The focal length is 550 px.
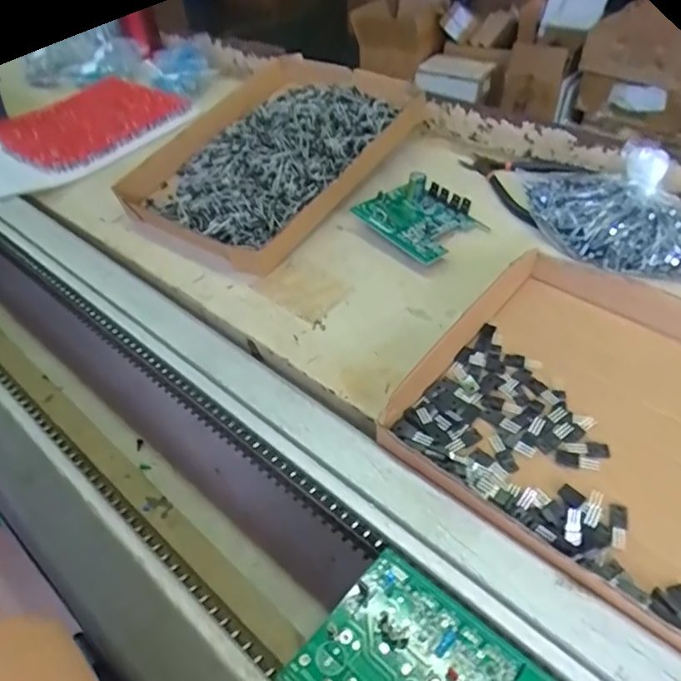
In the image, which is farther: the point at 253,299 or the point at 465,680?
the point at 253,299

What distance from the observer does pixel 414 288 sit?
0.52 metres

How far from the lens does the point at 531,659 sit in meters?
0.29

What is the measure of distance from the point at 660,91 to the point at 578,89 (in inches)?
14.08

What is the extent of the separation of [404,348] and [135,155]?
23.06 inches

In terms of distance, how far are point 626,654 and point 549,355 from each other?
211mm

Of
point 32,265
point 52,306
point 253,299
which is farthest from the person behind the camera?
point 52,306

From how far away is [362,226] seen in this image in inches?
22.19

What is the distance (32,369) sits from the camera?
0.63 metres

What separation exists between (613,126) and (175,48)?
81.92 inches

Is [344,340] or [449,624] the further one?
[344,340]

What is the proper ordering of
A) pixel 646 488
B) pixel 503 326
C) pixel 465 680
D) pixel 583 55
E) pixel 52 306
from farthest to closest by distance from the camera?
pixel 583 55, pixel 52 306, pixel 503 326, pixel 646 488, pixel 465 680

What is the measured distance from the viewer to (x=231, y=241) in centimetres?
56.6

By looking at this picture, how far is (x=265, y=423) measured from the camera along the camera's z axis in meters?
0.40

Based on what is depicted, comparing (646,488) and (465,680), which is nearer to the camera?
(465,680)

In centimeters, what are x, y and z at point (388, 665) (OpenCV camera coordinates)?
(2.5, 17.2, 28.9)

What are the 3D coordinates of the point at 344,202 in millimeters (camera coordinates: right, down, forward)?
(4, -155, 615)

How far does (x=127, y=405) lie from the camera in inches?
23.90

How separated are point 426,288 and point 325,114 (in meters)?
0.28

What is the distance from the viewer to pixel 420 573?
0.32m

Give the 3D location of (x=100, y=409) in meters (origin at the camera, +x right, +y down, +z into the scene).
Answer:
(-0.260, 0.074, 0.590)

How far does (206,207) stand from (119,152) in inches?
11.24

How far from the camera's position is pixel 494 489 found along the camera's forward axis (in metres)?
0.36
